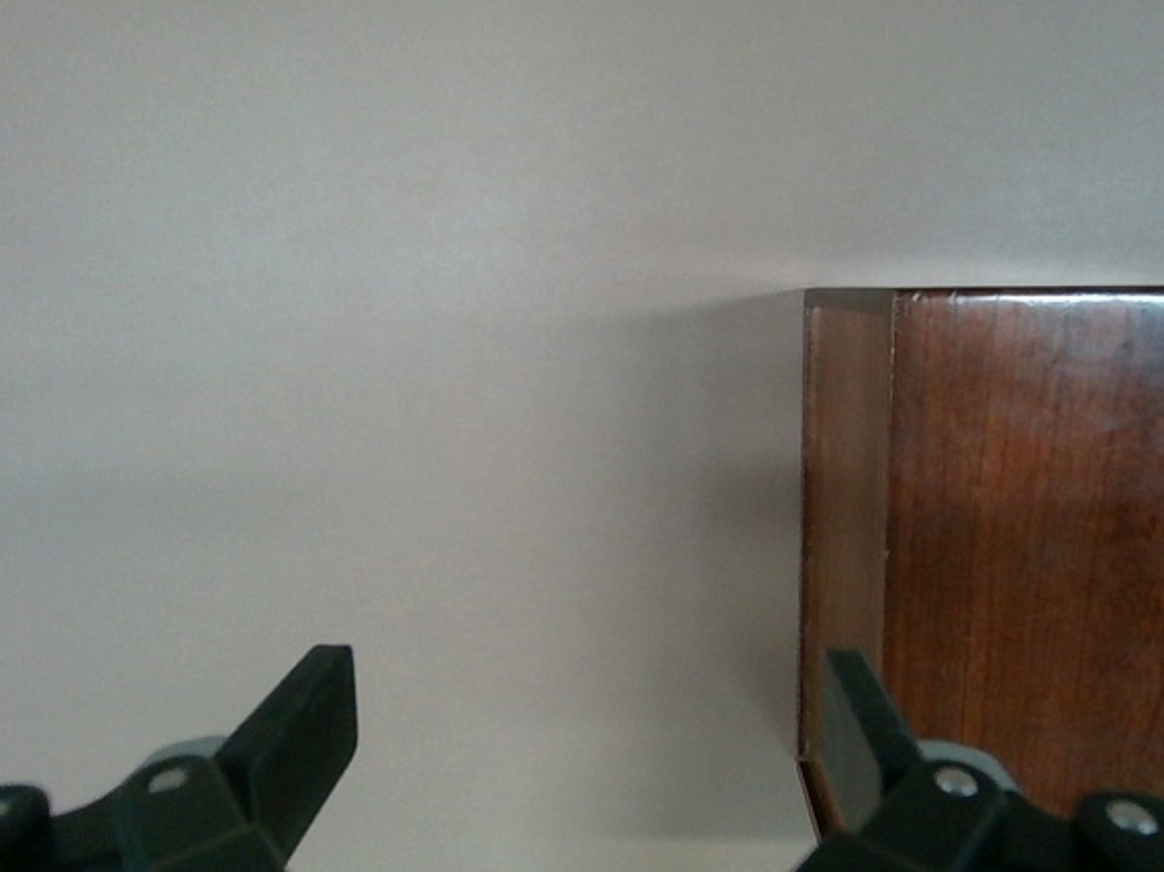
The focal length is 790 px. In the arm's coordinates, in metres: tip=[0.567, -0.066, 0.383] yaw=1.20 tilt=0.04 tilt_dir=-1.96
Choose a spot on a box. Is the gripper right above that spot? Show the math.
Box: at (1081, 568)
Going straight down, the gripper lands at: (645, 431)
Offset right in the image ≈ 0.194 m
Offset up in the image ≈ -0.034 m
Image right, in the arm's axes = (cos(yaw), sin(yaw)) = (cos(1.20), sin(1.20)) = (0.362, 0.932)
Image up, in the arm's axes = (-sin(yaw), cos(yaw)) = (-0.932, 0.362)
Move = offset right * image right + offset up * image up = 0.194 * (0.362, 0.932) + (-0.034) * (-0.932, 0.362) = (0.102, 0.169) m
New position = tip + move = (0.567, -0.066) + (0.102, 0.169) = (0.669, 0.103) m
Distance to move = sqrt(0.102^2 + 0.169^2) = 0.197 m
Lined up (within 0.02 m)? 0.197 >= 0.02, so no
